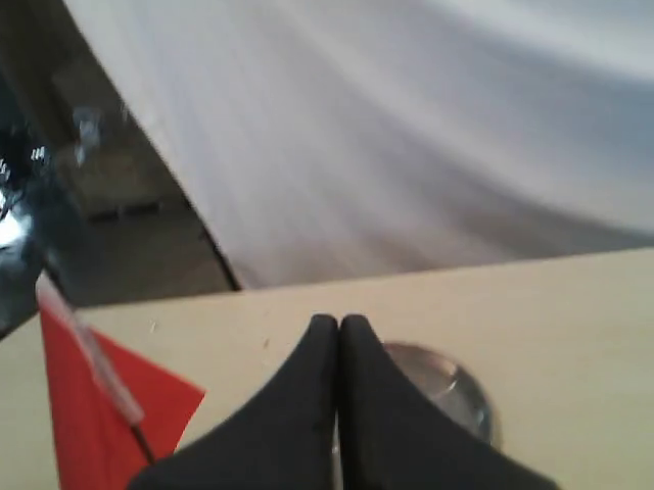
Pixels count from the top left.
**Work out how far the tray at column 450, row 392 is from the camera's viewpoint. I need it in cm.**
I'd say 50.5 cm.

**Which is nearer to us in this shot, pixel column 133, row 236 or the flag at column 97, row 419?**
The flag at column 97, row 419 is closer to the camera.

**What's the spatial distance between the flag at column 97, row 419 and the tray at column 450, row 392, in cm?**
Approximately 32.3 cm.

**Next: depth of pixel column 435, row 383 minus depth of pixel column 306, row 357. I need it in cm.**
My estimate is 43.0 cm.

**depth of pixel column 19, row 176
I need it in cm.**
The depth is 508.3 cm.

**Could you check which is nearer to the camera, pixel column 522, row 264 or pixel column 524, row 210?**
Pixel column 522, row 264, by the look of it.

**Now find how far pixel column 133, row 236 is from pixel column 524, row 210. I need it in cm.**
Looks like 364.4 cm.

